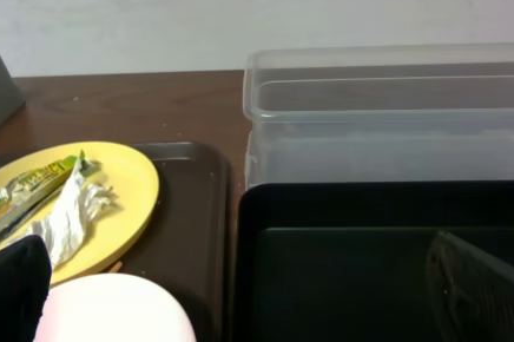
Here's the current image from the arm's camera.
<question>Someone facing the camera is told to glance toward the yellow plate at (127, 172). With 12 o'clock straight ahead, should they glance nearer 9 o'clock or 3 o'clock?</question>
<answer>3 o'clock</answer>
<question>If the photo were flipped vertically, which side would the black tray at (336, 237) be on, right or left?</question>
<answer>right</answer>
